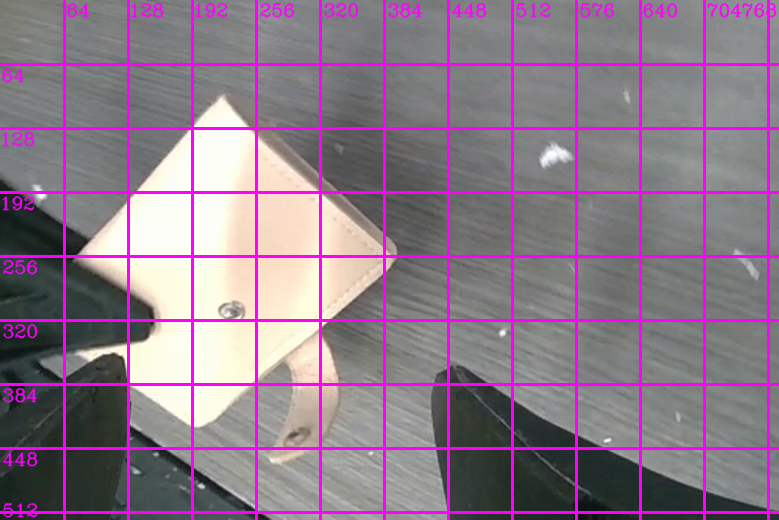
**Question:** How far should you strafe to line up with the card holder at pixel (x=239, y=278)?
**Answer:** left: 1.5 cm

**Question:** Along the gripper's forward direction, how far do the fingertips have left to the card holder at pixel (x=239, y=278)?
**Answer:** 6.5 cm

